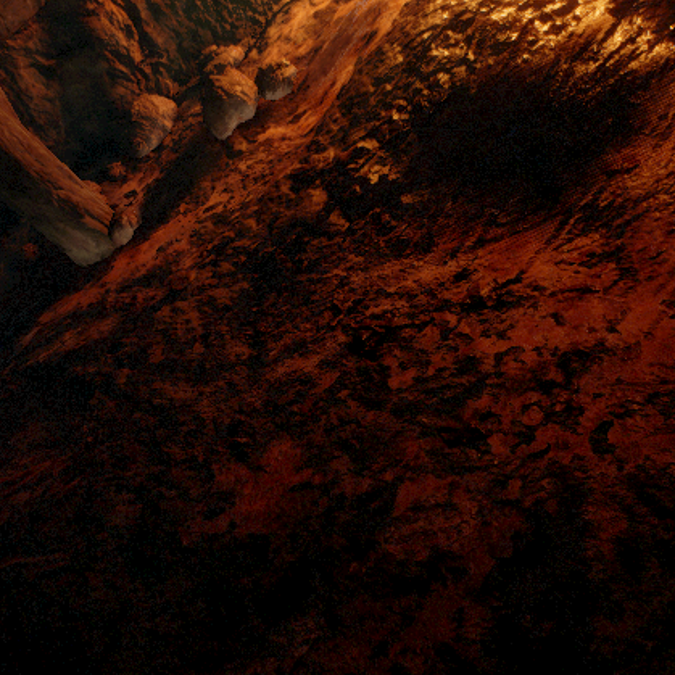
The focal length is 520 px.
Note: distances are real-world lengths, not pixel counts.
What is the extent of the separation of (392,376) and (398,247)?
57 centimetres

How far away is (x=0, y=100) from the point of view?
2.57 meters

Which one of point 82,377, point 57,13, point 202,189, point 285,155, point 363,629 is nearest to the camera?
point 363,629

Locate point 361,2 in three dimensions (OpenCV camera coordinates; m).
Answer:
(0.14, -1.69, 2.86)

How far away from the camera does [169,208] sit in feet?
9.47

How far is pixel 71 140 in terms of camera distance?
11.8 ft

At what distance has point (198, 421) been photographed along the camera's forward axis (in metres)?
1.66

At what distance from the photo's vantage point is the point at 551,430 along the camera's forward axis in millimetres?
1125

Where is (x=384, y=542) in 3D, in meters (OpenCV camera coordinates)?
(0.10, 0.45, 1.08)

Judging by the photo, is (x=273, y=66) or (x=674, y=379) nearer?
(x=674, y=379)

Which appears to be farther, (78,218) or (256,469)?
(78,218)

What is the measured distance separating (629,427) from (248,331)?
4.34ft

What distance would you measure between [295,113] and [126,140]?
1197 millimetres

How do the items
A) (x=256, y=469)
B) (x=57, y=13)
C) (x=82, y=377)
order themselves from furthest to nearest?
1. (x=57, y=13)
2. (x=82, y=377)
3. (x=256, y=469)

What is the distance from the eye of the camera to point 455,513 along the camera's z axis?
3.53 ft

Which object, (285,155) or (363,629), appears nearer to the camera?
(363,629)

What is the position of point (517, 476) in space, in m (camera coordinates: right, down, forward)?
(0.40, 0.31, 1.08)

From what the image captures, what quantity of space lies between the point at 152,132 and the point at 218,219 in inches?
48.3

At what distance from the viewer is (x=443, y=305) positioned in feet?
5.21

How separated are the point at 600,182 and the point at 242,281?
1351 millimetres

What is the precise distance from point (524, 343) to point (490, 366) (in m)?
0.11

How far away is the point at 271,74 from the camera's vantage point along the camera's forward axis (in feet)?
9.95

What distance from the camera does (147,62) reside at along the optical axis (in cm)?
365
